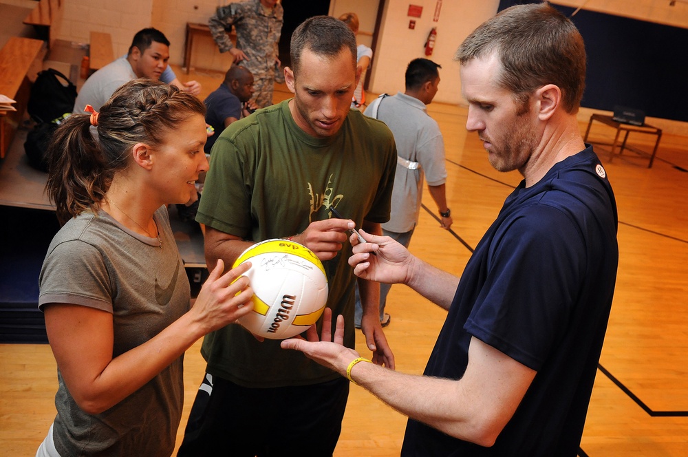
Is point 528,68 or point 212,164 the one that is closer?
point 528,68

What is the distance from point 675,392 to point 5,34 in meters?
7.82

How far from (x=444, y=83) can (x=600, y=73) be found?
12.0 feet

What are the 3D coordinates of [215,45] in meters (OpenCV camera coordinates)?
(-2.57, -3.64, 11.59)

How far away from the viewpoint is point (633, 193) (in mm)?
9336

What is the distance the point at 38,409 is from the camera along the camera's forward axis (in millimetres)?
2988

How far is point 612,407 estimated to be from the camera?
3.86 m

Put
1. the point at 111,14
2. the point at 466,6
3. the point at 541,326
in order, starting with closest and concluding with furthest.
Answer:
the point at 541,326 → the point at 111,14 → the point at 466,6

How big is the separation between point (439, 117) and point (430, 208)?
5.79 m

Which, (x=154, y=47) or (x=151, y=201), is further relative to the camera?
(x=154, y=47)

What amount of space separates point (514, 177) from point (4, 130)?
7598mm

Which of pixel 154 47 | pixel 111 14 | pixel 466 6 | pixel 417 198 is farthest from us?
pixel 466 6

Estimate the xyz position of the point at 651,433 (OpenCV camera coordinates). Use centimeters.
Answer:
(193, 129, 366)

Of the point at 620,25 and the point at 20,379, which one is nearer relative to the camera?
the point at 20,379

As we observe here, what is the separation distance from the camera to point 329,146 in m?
2.07

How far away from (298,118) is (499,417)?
1216 millimetres

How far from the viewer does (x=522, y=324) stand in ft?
4.01

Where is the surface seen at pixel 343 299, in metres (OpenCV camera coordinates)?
(0.00, 0.27, 2.21)

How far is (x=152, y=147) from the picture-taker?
63.8 inches

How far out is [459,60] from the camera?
4.78ft

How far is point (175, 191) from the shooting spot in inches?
66.7

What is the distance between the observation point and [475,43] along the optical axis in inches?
54.6

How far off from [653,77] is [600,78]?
1409 mm
